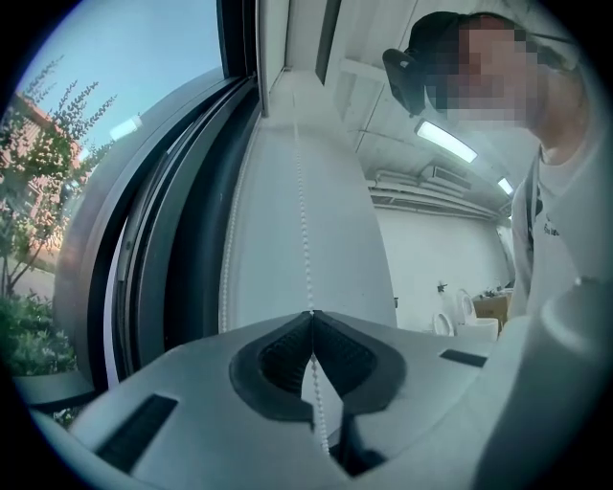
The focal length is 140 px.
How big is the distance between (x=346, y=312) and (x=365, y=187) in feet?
0.668

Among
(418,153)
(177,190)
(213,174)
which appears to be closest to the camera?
(177,190)

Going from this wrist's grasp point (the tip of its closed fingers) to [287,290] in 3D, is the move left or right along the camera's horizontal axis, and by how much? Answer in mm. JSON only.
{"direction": "left", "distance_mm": 32}

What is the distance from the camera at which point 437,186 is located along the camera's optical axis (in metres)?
1.761

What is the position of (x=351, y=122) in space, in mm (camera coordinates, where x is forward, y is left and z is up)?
(1225, -463, 1283)

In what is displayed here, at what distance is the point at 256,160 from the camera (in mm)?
236

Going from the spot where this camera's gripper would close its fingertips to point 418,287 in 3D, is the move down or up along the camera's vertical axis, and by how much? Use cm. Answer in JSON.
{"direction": "down", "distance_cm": 57.4}

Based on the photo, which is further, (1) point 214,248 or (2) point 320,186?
(2) point 320,186

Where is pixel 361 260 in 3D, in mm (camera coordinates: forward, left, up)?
(187, -72, -24)

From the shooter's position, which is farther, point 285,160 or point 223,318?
point 285,160

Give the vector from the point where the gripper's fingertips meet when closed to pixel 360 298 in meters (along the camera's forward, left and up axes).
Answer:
(0.060, -0.058, -0.016)

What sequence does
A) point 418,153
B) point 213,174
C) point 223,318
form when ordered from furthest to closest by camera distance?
1. point 418,153
2. point 213,174
3. point 223,318

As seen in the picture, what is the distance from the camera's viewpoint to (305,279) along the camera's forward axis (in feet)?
0.566

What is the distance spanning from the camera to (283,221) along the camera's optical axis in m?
0.197

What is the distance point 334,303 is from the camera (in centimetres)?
16.5

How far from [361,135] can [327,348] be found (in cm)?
193.2

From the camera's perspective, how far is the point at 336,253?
0.616 ft

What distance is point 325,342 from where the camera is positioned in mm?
87

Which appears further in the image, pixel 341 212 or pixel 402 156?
pixel 402 156

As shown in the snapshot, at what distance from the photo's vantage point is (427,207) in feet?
7.034

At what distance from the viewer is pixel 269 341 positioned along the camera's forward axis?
6.2 cm

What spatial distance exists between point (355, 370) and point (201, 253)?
0.566ft

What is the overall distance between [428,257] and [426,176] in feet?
4.136

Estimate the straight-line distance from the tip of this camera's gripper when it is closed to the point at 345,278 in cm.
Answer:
7.9

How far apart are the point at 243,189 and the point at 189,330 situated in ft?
0.668

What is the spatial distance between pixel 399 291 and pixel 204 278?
2.116 meters

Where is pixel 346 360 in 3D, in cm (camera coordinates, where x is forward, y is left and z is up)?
(6.8, -2.2, -6.8)
